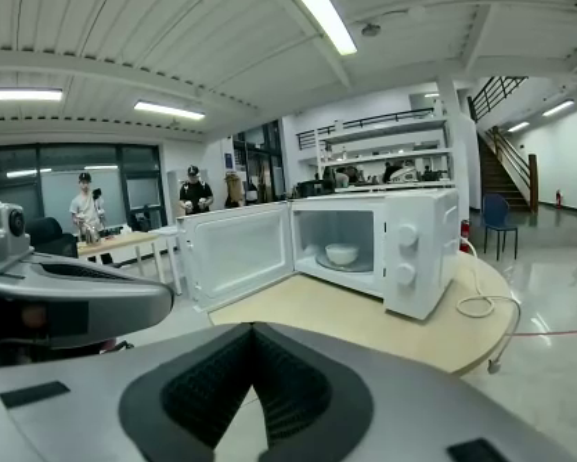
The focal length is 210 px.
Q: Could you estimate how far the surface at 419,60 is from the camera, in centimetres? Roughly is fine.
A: Roughly 245 cm.
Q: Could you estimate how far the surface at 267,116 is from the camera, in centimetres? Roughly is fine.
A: Roughly 402 cm.
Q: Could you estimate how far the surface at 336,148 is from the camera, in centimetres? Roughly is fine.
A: Roughly 340 cm.
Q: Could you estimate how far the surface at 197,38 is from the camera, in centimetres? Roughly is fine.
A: Roughly 162 cm.
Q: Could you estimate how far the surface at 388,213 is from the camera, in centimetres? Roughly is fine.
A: Roughly 42 cm.
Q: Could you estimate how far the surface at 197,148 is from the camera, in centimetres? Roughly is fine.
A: Roughly 470 cm.
